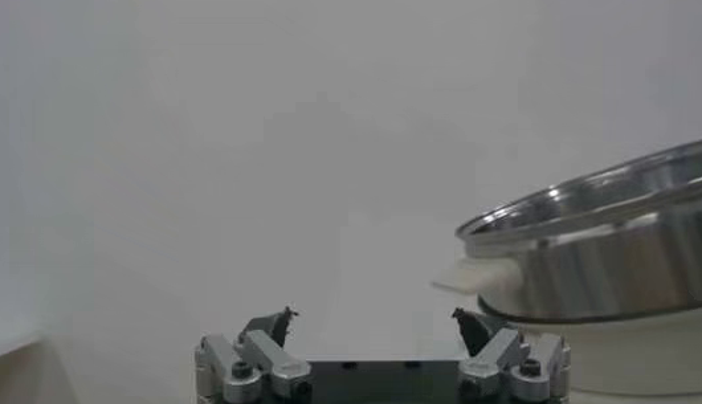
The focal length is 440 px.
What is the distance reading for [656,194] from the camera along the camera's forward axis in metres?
0.26

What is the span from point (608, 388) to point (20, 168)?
75.1 cm

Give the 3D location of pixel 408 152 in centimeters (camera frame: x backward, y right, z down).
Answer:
(-61.9, 8.1, -6.9)

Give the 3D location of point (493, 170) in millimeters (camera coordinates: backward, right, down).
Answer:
(-622, 203, -45)

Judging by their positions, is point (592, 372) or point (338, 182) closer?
point (592, 372)

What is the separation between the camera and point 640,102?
61.8 centimetres

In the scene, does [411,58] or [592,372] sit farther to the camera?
[411,58]

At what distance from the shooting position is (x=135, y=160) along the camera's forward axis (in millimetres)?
620

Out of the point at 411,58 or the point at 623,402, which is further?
the point at 411,58

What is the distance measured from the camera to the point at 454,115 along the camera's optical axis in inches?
24.25

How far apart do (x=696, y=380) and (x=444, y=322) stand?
1.277ft

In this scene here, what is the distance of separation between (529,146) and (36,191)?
0.71 metres

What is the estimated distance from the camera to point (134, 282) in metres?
0.63

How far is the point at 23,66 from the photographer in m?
0.61

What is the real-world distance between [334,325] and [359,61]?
379mm

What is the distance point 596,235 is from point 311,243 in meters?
0.42

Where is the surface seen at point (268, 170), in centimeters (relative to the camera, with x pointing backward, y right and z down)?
(-62.1, -11.7, -4.5)

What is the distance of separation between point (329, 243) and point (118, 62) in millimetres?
388

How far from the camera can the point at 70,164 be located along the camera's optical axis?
621 millimetres

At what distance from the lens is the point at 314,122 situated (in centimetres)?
61.7

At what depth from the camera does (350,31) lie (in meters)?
0.61
